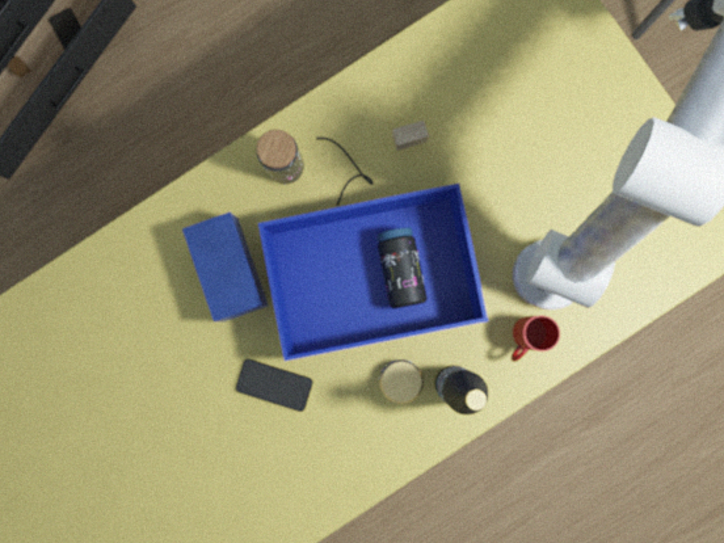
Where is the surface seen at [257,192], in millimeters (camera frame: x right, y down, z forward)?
(-214, -162, 1414)

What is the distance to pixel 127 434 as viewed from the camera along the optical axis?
137.9 cm

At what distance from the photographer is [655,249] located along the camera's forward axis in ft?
4.567

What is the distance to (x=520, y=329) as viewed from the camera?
131.5 centimetres

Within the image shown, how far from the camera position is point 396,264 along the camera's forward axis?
1.320 metres

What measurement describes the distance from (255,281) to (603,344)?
698 mm

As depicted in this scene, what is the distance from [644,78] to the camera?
142.0 cm

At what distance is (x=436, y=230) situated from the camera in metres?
1.399

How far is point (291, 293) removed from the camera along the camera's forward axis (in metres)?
1.393

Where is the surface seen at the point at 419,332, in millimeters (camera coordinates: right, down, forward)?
(104, 112, 1267)

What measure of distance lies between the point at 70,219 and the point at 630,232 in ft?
5.380

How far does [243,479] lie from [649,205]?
914 millimetres

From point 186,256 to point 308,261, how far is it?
25.0 centimetres

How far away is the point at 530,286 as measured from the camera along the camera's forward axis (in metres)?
1.355

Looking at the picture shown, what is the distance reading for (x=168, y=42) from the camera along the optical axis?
82.16 inches

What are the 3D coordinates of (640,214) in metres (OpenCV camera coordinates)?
(0.376, -0.077, 0.946)

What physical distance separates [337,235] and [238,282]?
0.226m
